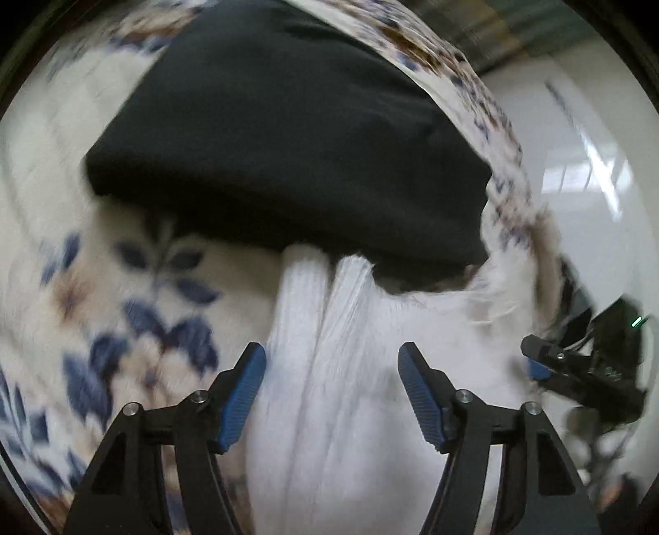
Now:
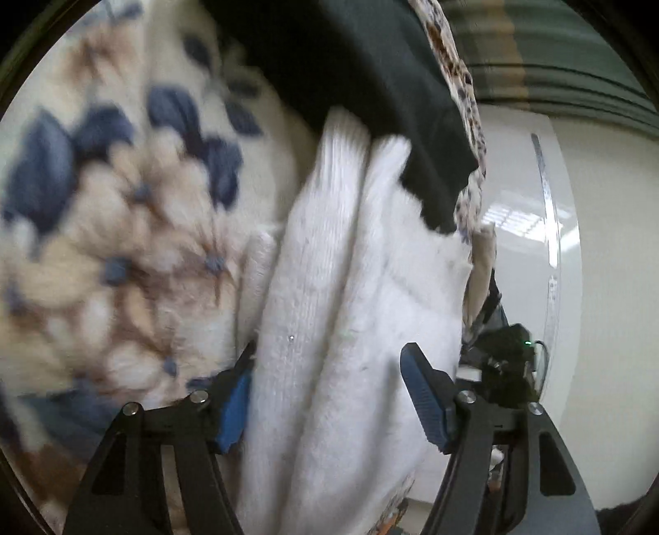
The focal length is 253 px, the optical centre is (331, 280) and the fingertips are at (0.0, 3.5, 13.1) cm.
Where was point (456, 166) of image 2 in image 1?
[463, 187]
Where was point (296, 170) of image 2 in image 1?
[265, 302]
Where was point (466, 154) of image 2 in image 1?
[471, 164]
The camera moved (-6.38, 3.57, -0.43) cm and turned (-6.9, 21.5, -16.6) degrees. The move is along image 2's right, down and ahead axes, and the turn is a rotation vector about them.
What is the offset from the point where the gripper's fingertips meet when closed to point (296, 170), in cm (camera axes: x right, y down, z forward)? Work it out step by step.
Same point in image 1: (265, 302)
Lens distortion: small
Without the rotation = (265, 302) rotated by (6.9, -21.5, 16.6) degrees = (148, 233)
Parallax in x = 148 − 296 = -148 px
Pixels from centre = 148 − 331 = -183 px
Depth = (focal length × move right − pixels from centre × move ahead) ÷ parallax = (253 × (-6.38) − (-183) × (-0.43)) ÷ (-148) = (-1614.14 − 78.69) ÷ (-148) = -1692.83 ÷ (-148) = 11.4 cm
Right of the camera ≈ -1.7 cm
Down from the camera ≈ -5.4 cm
From the fingertips = (right, down, depth) − fingertips = (-1.7, -5.4, 11.4) − (0.0, 3.5, 13.1) = (-1.7, -8.9, -1.7) cm
Between the fingers? no
